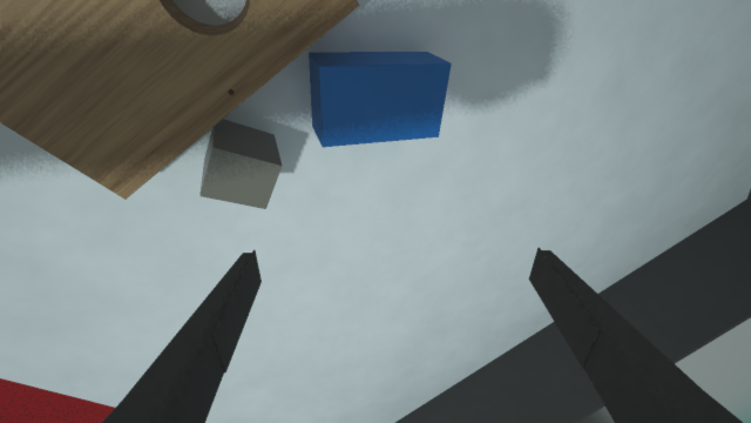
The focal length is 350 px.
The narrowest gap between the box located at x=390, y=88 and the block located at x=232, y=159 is 3 centimeters.
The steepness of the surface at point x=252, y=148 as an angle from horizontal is 90°.
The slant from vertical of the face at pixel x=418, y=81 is 90°.
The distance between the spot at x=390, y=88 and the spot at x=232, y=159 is 13 centimeters.
